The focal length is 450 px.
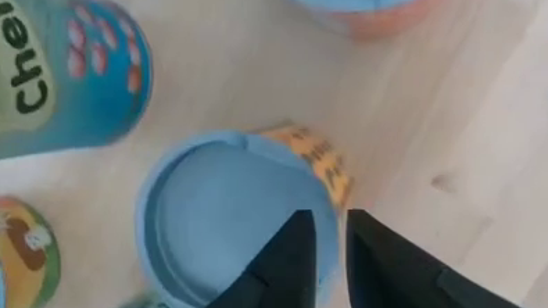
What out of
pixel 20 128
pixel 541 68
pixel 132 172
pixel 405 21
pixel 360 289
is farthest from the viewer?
pixel 541 68

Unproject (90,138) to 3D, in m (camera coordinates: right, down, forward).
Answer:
(-0.073, -0.006, 0.179)

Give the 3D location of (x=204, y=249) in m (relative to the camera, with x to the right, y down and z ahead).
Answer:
(-0.022, 0.030, 0.142)

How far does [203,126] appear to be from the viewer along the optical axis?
195mm

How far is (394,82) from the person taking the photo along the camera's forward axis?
0.565ft

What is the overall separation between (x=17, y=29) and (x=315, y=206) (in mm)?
97

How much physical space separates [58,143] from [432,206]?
246mm

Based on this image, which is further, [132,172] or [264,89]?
[132,172]

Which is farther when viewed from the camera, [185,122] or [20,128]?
[185,122]

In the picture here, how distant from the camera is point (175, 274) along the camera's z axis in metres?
0.145

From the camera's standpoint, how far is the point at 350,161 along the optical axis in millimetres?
180

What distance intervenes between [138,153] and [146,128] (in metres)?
0.012

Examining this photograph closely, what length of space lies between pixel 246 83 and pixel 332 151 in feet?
0.153

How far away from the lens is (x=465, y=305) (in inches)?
2.44

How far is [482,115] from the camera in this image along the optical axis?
0.299 m

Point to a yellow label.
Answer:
(325, 165)

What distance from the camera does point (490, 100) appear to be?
0.972 feet

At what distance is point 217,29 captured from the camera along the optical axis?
0.188 m
